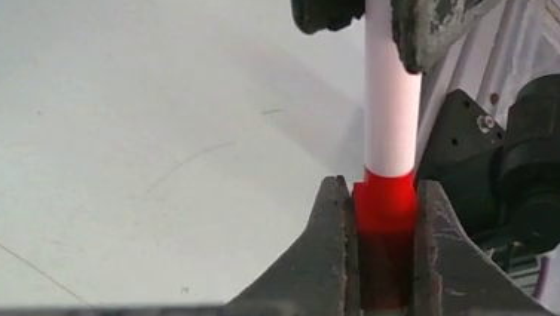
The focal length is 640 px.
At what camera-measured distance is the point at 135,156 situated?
341 mm

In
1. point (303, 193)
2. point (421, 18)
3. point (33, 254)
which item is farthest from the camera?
point (303, 193)

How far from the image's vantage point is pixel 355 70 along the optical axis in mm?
444

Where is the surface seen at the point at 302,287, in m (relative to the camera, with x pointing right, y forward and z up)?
(0.003, 0.088, -0.017)

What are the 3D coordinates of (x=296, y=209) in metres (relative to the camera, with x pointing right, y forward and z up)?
(0.011, 0.383, -0.030)

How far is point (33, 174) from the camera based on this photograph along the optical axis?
12.35 inches

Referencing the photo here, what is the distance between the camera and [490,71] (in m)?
0.522

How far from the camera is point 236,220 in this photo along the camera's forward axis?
14.20 inches

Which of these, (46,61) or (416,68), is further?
(46,61)

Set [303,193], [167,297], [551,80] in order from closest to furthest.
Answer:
[167,297] → [551,80] → [303,193]

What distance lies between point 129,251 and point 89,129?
63 mm

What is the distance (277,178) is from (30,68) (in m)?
0.139

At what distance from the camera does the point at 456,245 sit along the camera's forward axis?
9.9 centimetres

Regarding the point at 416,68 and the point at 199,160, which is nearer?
the point at 416,68

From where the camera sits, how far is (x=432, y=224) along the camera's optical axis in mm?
108

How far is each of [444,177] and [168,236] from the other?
7.25 inches

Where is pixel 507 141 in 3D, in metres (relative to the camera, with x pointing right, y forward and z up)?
(0.130, 0.350, 0.009)

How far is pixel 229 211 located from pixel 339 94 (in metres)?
0.120

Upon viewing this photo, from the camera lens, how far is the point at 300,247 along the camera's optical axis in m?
0.105

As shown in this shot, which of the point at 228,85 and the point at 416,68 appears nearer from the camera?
the point at 416,68

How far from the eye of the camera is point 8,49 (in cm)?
32.5
